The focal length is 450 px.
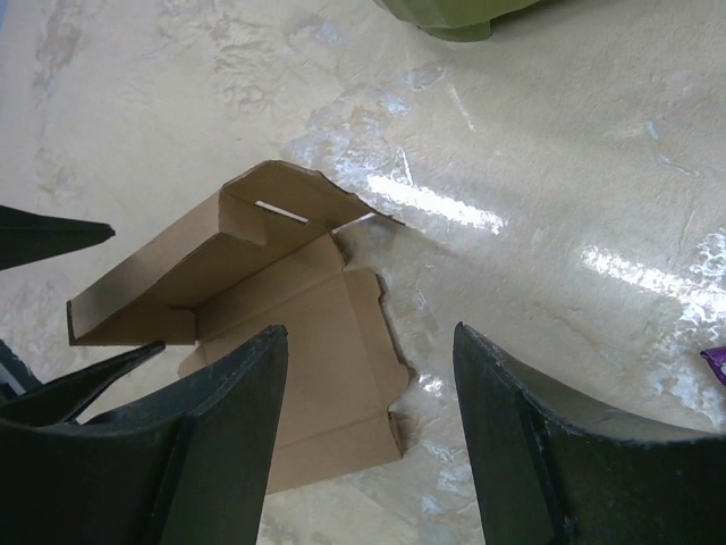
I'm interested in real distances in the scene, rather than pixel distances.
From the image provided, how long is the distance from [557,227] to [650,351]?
6.5cm

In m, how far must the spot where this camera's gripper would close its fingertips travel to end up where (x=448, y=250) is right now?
0.094

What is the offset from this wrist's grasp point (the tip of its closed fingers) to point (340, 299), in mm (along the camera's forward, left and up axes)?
(106, 16, 7)

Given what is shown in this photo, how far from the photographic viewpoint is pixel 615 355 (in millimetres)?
187

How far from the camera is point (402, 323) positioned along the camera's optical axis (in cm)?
23.6

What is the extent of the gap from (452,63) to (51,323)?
0.406 m

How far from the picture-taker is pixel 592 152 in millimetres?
198

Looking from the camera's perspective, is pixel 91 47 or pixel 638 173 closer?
pixel 638 173

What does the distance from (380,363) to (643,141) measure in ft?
0.528

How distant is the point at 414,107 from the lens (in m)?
0.244

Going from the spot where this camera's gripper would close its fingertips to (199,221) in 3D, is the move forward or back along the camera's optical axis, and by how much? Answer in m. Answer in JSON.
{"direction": "forward", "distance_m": 0.041}

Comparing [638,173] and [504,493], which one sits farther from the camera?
[638,173]

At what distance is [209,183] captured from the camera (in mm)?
317

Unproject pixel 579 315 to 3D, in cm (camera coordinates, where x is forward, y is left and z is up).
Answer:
(19.6, -9.1, -1.6)

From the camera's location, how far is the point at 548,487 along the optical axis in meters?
0.068

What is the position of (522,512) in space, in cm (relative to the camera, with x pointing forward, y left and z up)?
(8.0, -2.7, -4.2)

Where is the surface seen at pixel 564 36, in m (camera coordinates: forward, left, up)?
(0.208, -0.091, 0.115)

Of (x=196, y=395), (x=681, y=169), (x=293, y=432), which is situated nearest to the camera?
(x=196, y=395)

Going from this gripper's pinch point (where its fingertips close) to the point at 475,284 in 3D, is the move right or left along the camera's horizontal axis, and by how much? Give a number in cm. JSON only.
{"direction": "right", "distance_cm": 5.2}

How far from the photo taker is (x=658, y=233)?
0.184 metres

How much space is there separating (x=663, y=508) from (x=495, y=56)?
0.226 meters

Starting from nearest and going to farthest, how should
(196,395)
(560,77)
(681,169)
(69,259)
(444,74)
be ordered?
(196,395) < (681,169) < (560,77) < (444,74) < (69,259)

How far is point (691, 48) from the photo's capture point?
0.184 m

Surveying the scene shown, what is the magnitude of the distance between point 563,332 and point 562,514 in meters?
0.145

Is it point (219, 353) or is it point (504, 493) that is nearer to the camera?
point (504, 493)

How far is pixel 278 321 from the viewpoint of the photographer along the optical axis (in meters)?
0.276

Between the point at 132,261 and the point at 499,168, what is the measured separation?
18.4cm
